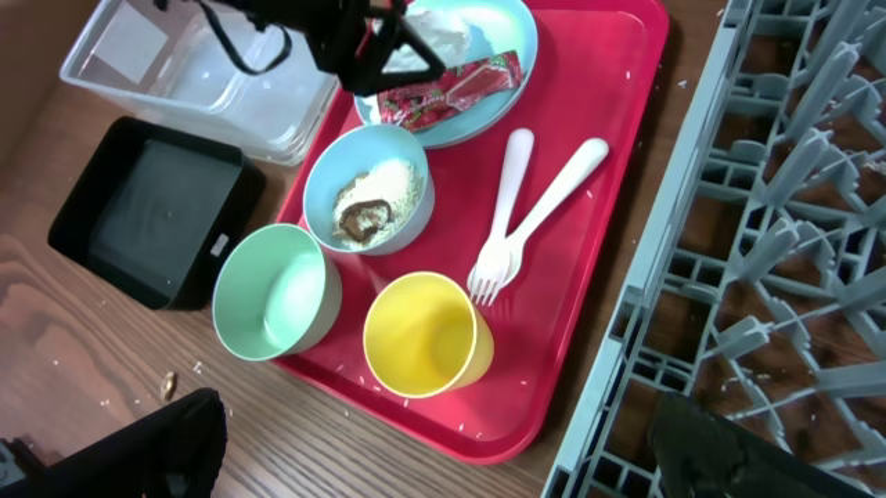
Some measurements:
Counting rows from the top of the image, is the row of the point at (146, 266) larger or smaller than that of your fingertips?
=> smaller
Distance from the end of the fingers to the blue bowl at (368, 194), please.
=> 32.8 centimetres
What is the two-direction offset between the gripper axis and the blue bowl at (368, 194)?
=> left 6.5 centimetres, down 5.3 centimetres
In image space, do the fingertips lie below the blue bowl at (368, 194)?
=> yes
